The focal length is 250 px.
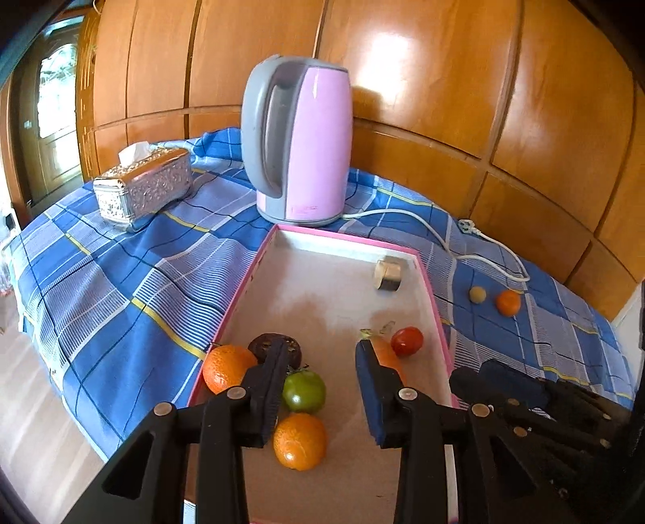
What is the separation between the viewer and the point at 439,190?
17.91 inches

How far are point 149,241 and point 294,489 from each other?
0.344 m

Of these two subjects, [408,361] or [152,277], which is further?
[152,277]

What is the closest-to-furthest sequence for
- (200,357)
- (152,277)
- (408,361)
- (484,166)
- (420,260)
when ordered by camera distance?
(200,357), (408,361), (152,277), (420,260), (484,166)

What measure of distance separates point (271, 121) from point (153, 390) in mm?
312

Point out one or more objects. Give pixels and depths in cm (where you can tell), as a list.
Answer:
- green tomato [304,390]: 15.3 cm
- blue plaid cloth [120,282]: 23.4 cm
- pink-rimmed tray [241,290]: 21.9 cm
- dark brown fruit [267,346]
- pink electric kettle [300,141]: 27.2 cm
- orange [226,367]: 14.3 cm

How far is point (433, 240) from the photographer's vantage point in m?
0.408

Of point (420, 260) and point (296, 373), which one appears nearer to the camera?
point (296, 373)

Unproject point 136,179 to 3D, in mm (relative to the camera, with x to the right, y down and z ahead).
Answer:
(-282, -155, 278)

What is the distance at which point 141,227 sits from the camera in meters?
0.323

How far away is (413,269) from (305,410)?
0.217 metres

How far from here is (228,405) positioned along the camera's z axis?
6.9cm

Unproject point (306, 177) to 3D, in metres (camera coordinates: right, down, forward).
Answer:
(-0.018, -0.136, 0.308)

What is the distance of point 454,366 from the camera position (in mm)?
216

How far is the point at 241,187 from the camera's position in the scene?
0.442 m

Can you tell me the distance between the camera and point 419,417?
6.4 centimetres

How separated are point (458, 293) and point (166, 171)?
0.501 metres

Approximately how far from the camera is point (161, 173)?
1.066 feet
